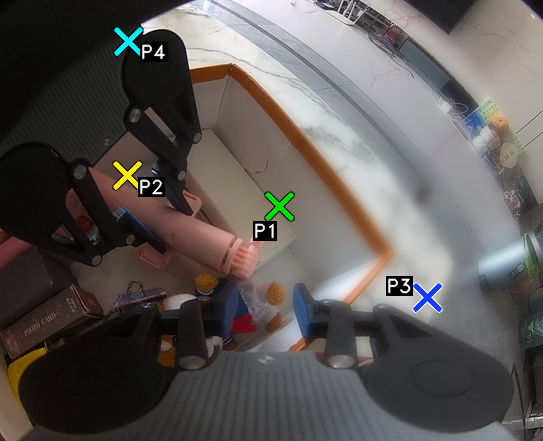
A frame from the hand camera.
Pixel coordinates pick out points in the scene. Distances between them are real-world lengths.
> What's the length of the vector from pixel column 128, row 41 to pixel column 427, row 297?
~37.0 cm
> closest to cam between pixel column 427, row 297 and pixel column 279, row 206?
That would be pixel column 279, row 206.
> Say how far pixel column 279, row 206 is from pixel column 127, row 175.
Roughly 14.4 cm.
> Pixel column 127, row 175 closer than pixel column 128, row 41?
No
